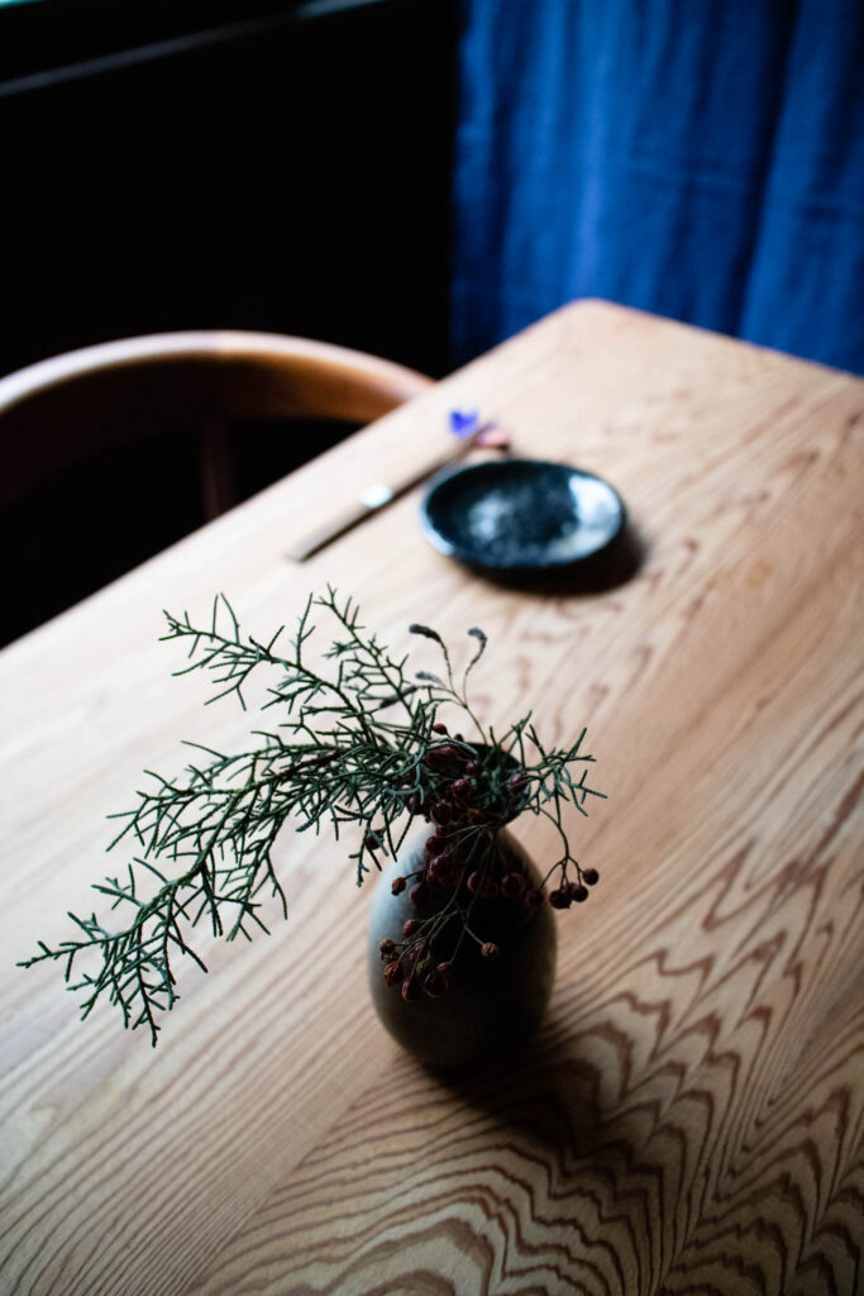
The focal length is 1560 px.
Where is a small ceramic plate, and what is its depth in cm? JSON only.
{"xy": [523, 517], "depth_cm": 98.4}
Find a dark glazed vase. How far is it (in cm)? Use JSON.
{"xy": [472, 978], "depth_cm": 64.0}
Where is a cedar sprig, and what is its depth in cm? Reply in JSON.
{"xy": [302, 786], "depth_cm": 58.3}
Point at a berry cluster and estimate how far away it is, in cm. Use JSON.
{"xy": [464, 863], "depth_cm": 59.6}
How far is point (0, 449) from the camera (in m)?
1.02
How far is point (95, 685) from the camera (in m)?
0.83
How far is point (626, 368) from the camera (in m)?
1.15
